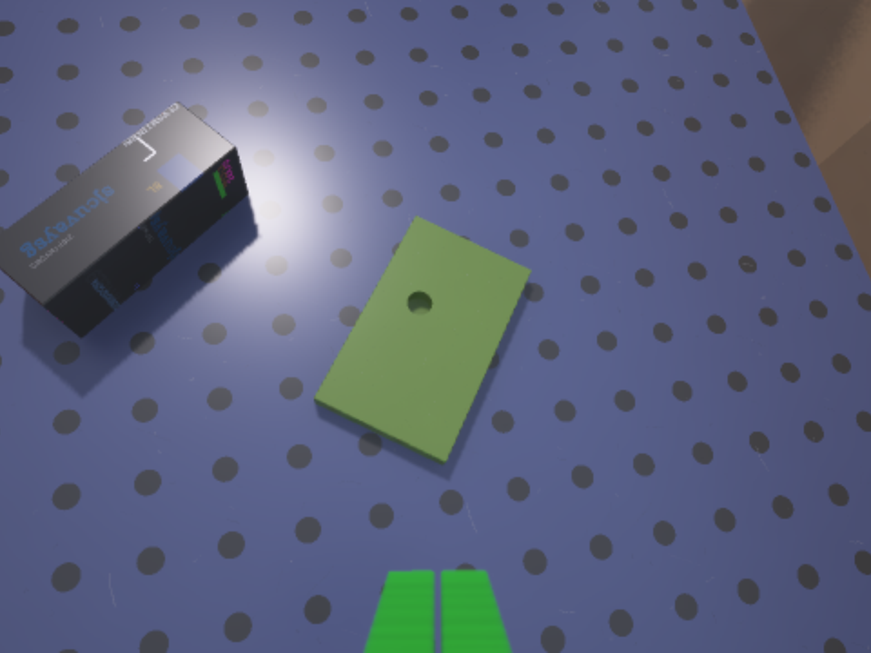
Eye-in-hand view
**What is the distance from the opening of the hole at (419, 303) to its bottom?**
~1.0 cm

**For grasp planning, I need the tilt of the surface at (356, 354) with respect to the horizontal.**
~0 degrees

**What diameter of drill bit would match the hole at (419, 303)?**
~1.5 cm

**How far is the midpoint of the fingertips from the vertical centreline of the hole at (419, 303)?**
~15.1 cm

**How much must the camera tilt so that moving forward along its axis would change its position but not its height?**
~68 degrees

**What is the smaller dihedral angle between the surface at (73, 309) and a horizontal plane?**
~90 degrees

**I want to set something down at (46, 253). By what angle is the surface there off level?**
~0 degrees

